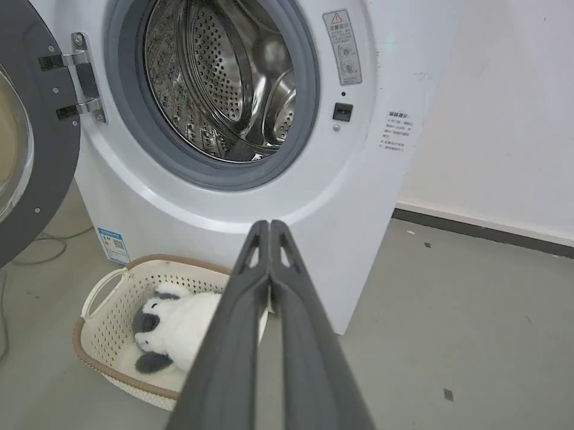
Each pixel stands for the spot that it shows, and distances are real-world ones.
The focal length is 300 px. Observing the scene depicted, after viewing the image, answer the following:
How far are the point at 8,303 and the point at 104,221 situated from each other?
31.4 centimetres

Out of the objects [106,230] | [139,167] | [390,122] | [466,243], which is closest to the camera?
[390,122]

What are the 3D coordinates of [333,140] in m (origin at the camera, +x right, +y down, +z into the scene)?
(0.062, -0.102, 0.403)

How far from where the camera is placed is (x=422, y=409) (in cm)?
55.0

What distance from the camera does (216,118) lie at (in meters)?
0.777

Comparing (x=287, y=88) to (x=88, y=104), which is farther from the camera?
(x=287, y=88)

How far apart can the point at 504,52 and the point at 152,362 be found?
0.970m

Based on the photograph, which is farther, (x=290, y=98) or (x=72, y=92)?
(x=290, y=98)

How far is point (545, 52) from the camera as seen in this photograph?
2.085 ft

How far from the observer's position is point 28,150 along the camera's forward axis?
0.389 m

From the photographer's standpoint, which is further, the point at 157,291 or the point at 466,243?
the point at 466,243

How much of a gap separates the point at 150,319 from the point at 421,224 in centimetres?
86.0

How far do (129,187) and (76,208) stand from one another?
1.853 ft

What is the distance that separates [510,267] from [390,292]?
1.321 feet

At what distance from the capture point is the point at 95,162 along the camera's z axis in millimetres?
526

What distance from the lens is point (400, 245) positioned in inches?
36.06

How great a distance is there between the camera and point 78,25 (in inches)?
15.72

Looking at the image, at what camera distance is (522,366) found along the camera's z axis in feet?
2.076

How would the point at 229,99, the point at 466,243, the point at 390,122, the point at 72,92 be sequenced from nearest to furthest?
1. the point at 390,122
2. the point at 72,92
3. the point at 229,99
4. the point at 466,243

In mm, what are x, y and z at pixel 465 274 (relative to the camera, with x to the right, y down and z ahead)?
(491, 165, 842)

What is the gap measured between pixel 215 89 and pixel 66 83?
0.397 meters

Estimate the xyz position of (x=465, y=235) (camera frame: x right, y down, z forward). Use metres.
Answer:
(0.570, 0.064, 0.978)

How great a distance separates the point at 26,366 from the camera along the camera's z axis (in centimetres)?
52.1
